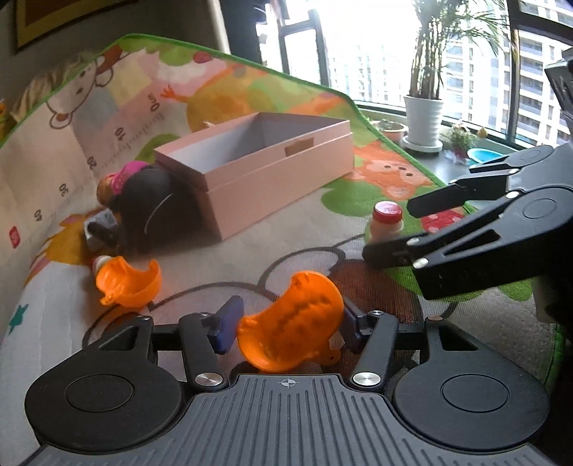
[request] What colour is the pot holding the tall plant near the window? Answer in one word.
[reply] White
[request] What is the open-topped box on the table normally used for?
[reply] It is used for holding or storing things.
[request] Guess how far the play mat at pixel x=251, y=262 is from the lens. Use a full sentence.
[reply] The distance between the lens and the play mat at pixel x=251, y=262 is 0.218 meters.
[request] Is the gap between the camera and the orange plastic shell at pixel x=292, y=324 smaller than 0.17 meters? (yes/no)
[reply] Yes
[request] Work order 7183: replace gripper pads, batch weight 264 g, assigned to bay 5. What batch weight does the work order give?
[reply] 264 g
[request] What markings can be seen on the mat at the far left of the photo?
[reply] It has colourful cartoon-like drawings and patches on a pale background.
